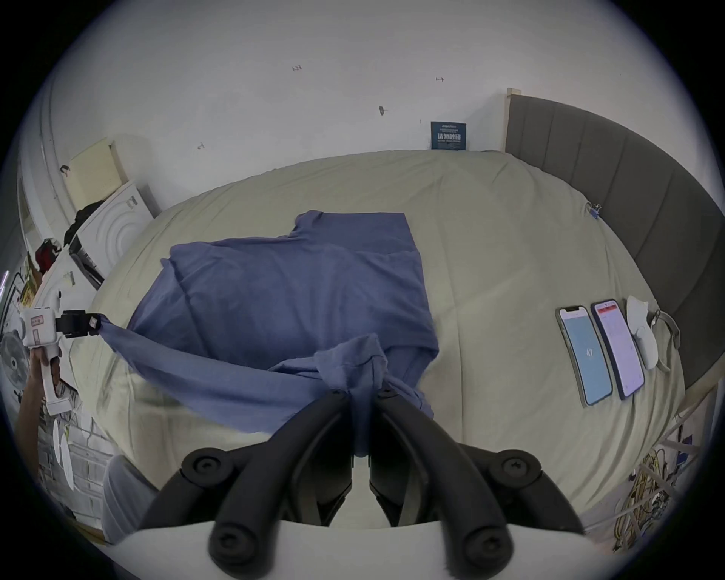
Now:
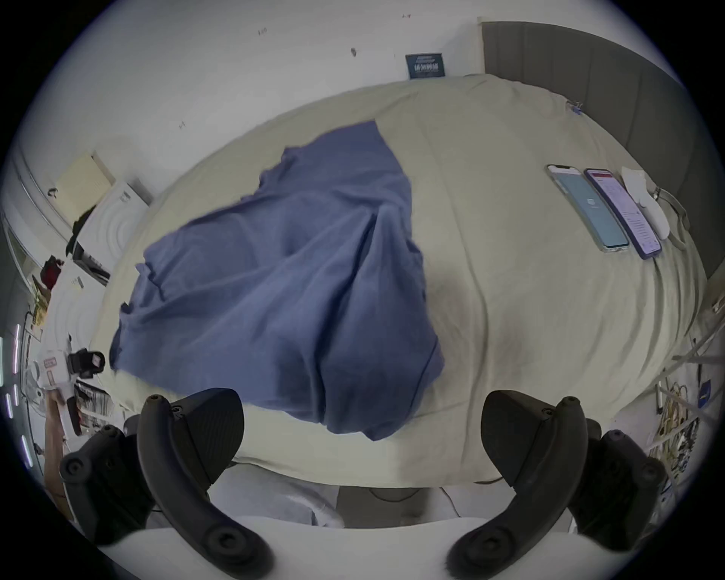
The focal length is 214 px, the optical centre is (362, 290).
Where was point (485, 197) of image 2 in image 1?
[495, 362]
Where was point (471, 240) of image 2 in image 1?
[470, 414]
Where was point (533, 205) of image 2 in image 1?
[535, 369]
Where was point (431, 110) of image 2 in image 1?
[456, 214]
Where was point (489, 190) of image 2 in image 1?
[500, 353]
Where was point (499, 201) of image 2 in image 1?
[506, 367]
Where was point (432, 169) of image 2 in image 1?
[451, 318]
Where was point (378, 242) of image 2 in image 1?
moved
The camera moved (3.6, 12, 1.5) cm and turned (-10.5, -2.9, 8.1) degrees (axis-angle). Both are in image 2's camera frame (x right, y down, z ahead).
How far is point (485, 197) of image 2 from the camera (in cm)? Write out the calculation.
Match in image 1: (495, 362)
Lens distortion: too large to triangulate
Depth ~ 18.9 cm
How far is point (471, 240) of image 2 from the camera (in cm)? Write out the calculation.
Match in image 1: (470, 414)
Lens distortion: too large to triangulate
Depth ~ 17.2 cm
